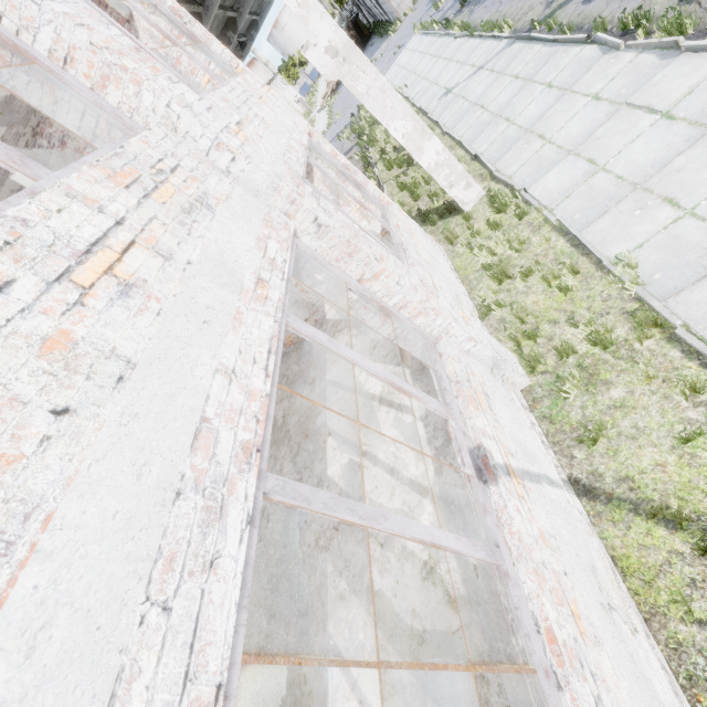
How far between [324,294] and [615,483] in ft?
12.8

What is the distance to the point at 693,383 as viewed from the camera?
145 inches

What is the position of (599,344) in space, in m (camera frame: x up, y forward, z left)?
(0.12, 4.56, -3.17)

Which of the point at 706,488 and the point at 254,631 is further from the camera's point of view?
the point at 254,631

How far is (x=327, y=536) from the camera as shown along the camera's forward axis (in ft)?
17.9

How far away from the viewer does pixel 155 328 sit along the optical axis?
5.29 feet

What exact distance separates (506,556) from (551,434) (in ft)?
8.61

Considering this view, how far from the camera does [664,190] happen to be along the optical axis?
507cm

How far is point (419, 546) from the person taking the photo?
412cm

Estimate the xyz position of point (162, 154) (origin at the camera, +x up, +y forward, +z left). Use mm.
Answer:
(1455, 2580, 1391)

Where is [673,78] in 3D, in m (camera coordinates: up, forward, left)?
(4.50, 5.80, -5.24)

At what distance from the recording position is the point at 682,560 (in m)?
3.29

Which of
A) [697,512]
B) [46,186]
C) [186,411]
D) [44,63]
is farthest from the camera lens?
[697,512]

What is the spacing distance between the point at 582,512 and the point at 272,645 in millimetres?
4769

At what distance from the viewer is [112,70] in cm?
261

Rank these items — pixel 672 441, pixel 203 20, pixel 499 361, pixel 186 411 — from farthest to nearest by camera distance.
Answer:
pixel 203 20 → pixel 499 361 → pixel 672 441 → pixel 186 411

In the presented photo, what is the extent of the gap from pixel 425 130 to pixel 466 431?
272 inches

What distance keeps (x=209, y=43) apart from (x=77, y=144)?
3188mm

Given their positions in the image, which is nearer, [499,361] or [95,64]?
[95,64]

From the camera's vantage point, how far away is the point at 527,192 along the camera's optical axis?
735 cm

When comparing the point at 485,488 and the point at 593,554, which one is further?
the point at 593,554

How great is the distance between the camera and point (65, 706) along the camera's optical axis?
2.68 feet

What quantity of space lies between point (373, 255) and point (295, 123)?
3.96m
